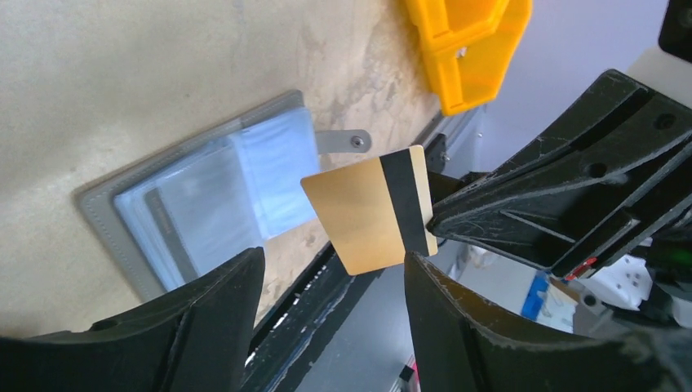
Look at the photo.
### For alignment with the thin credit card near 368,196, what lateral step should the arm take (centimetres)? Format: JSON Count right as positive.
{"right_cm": 1.6}

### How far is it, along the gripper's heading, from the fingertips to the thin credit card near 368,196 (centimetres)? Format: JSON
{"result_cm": 2.7}

